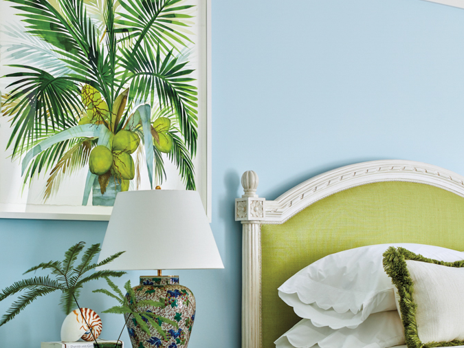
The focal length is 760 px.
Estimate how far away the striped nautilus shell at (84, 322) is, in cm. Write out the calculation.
Opposite edges: (61, 327), (102, 327)
Real size ≈ 12.3 cm
Apparent size = 102 - 61 = 41 px
Distance = focal length * real size / apparent size = 760 * 12.3 / 41 = 228.0 cm
